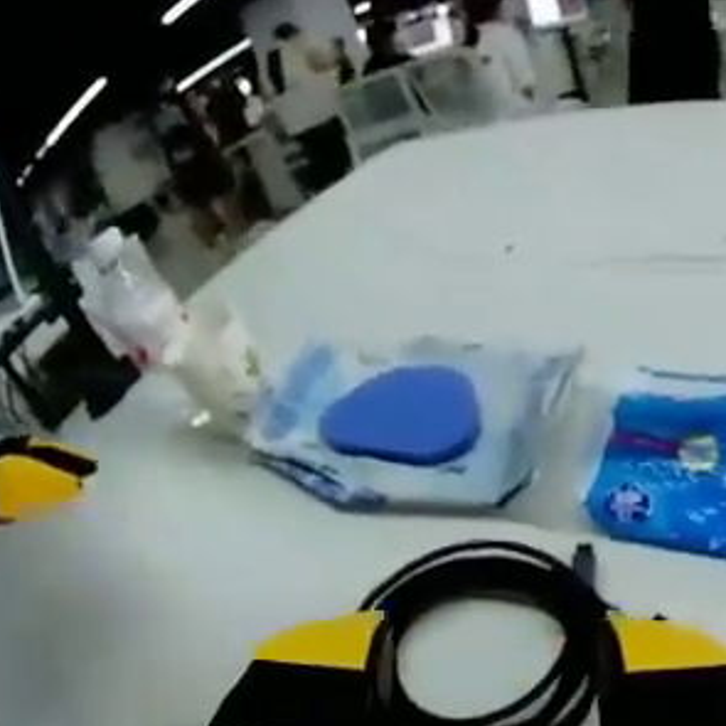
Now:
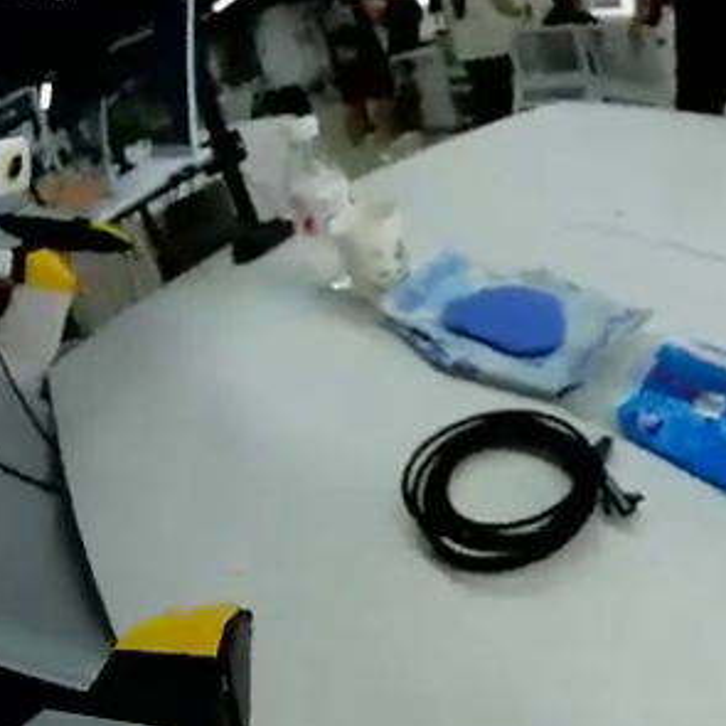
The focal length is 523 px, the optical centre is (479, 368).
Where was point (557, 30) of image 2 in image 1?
[379, 77]
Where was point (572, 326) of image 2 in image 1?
[486, 401]
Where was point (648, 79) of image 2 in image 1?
[480, 102]
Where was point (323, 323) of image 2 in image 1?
[190, 478]
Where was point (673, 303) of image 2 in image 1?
[601, 332]
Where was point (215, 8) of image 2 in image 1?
[48, 142]
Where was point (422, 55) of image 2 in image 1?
[253, 140]
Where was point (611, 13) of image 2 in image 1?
[428, 48]
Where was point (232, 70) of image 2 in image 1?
[78, 202]
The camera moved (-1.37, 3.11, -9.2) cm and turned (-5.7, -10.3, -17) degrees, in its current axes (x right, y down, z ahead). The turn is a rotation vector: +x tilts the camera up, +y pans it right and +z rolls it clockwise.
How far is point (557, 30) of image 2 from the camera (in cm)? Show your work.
Match in image 1: (379, 77)
Lens distortion: too large to triangulate
Estimated depth ≈ 226.5 cm
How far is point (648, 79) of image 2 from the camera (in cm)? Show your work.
Match in image 1: (480, 102)
Lens distortion: too large to triangulate
Estimated depth ≈ 205.8 cm
